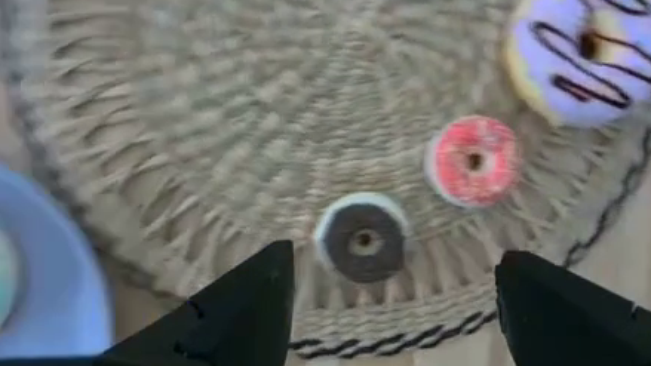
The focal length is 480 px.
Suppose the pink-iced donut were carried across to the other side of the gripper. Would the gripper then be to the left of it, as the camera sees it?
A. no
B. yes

A

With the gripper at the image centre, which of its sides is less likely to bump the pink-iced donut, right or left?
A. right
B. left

B

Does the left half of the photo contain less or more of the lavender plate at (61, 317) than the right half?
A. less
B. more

B

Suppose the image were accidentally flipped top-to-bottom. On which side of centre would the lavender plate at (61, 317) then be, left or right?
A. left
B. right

A

